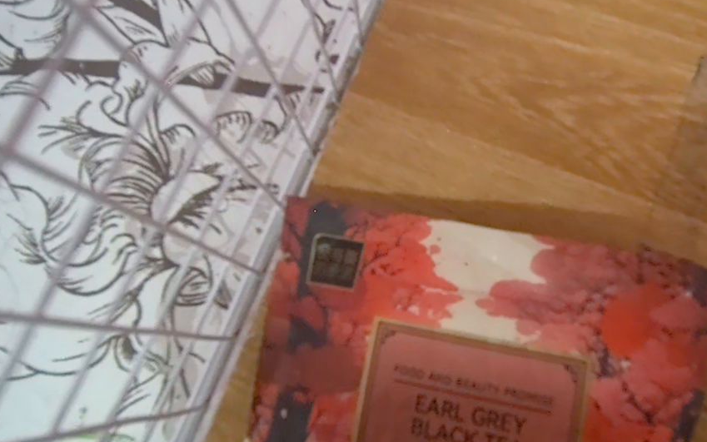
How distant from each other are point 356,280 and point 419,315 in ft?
0.042

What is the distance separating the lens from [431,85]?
0.116 meters

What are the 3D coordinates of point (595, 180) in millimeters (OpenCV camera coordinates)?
(48, -8, 105)

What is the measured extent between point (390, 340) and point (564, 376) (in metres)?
0.031

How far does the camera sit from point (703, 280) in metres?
0.093

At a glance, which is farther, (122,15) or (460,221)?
(122,15)

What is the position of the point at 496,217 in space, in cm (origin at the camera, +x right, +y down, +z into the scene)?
(2.8, -0.1, 10.6)

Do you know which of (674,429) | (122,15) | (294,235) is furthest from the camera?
(122,15)

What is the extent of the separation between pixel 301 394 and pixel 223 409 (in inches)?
0.71

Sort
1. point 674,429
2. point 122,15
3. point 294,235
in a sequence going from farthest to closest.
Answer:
point 122,15, point 294,235, point 674,429

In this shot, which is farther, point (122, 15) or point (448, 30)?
point (122, 15)

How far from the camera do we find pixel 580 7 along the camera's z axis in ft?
0.380

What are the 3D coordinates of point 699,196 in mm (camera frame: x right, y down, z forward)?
(68, -5, 100)

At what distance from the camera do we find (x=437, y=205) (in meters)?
0.108

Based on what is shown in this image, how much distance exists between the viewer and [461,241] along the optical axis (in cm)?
10.2

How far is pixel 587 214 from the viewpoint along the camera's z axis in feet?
0.337

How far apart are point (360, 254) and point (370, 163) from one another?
0.019 m

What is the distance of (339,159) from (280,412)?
0.151 feet

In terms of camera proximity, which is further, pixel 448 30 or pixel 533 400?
pixel 448 30

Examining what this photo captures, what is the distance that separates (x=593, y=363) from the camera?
0.299 ft

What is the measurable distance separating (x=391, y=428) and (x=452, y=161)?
0.049m

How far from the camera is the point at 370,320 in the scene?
0.101 m

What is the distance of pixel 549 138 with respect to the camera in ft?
0.357
